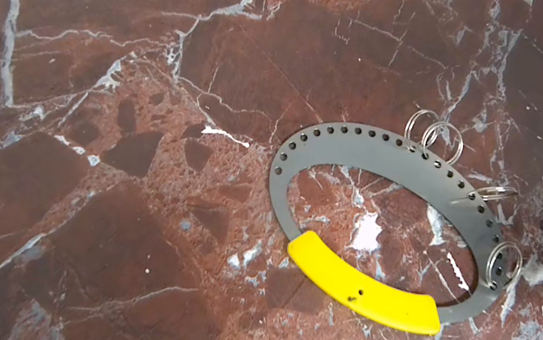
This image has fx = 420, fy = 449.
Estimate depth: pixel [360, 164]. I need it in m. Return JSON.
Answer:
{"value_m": 0.235}
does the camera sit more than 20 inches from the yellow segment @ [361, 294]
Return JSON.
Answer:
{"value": false}
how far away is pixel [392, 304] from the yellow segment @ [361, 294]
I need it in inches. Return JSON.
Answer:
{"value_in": 0.6}
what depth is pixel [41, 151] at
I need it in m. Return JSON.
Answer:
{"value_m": 0.222}
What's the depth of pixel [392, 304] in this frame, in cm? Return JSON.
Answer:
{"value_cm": 21.0}
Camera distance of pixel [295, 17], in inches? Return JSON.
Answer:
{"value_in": 10.3}
